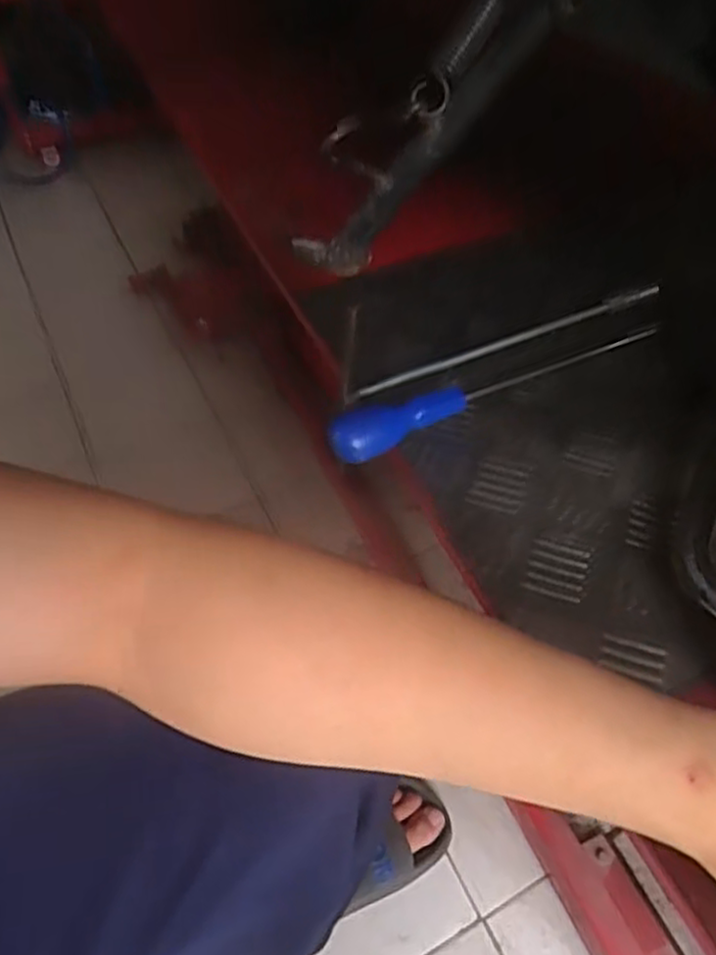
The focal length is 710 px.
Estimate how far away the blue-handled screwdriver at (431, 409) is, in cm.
48.5
